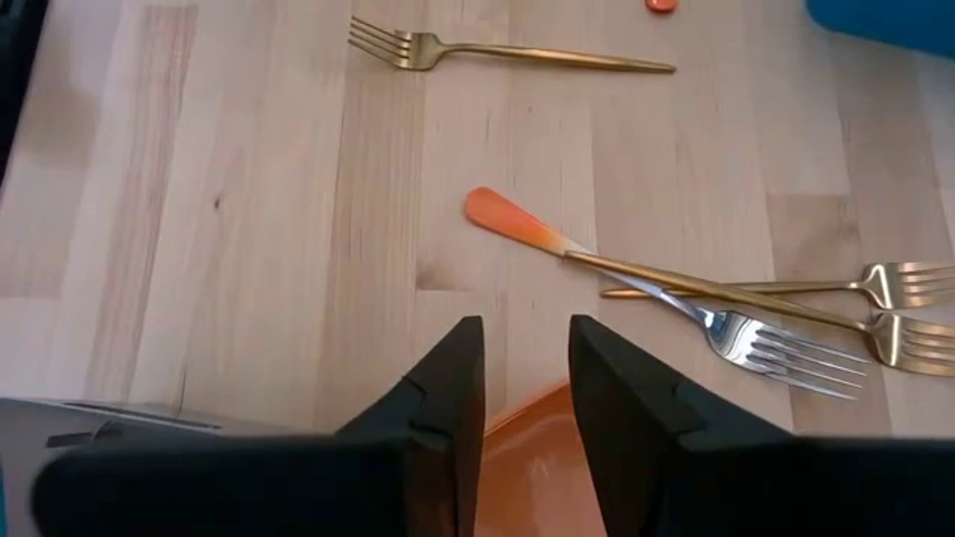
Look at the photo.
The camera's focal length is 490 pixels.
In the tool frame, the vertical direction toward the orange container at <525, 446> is down.
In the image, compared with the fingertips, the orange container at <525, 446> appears lower.
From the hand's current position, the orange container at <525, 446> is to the right.
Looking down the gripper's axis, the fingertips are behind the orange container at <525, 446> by 0.093 meters.
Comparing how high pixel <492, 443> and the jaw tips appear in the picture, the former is lower.
